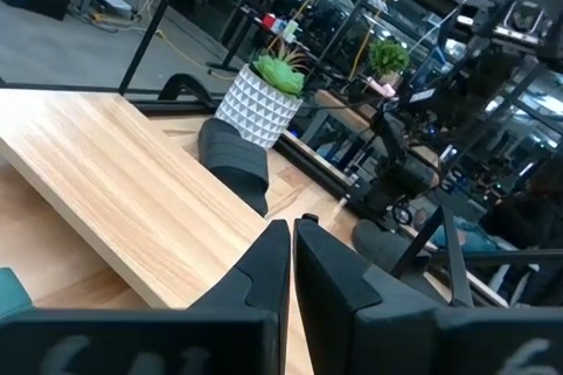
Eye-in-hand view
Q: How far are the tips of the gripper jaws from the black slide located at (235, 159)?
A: approx 40.5 centimeters
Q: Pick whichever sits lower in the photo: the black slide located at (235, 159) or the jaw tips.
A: the jaw tips
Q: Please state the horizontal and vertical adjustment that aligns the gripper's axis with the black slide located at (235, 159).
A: left by 3.7 centimeters and down by 10.8 centimeters
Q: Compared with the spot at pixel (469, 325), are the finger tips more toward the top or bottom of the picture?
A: top
